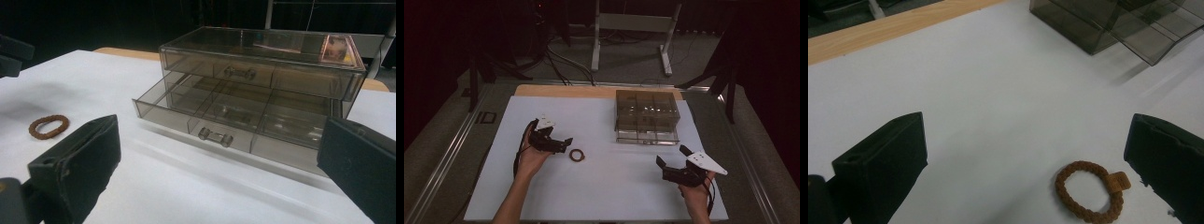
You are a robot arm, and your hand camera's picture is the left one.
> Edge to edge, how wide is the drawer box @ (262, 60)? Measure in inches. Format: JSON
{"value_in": 9.2}
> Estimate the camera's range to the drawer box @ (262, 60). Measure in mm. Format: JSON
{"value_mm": 223}
